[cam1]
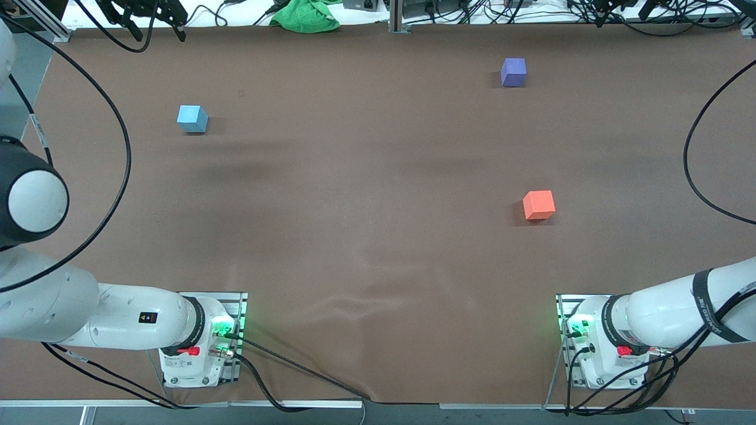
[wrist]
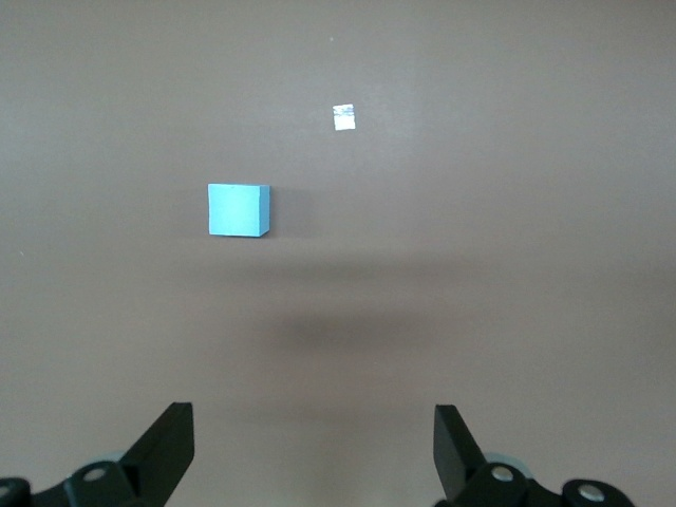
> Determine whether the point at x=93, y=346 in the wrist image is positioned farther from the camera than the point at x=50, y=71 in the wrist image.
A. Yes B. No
A
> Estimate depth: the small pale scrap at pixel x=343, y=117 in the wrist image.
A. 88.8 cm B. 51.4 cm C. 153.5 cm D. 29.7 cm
B
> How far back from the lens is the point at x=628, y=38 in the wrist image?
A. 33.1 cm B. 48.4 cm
B
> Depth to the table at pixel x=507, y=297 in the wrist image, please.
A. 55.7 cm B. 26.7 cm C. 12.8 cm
A
